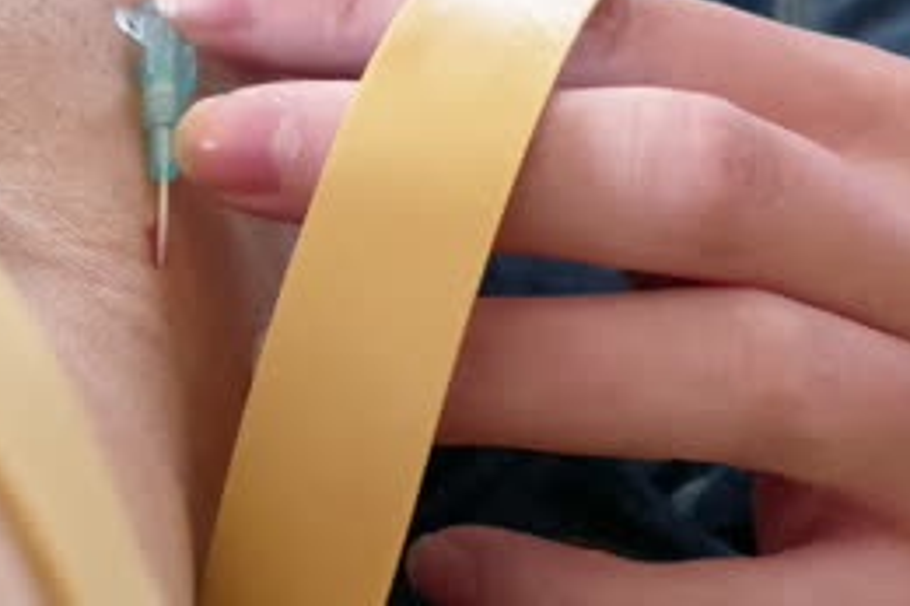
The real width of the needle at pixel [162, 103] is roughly 0.6 centimeters.
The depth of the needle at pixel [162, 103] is 29.4 centimeters.
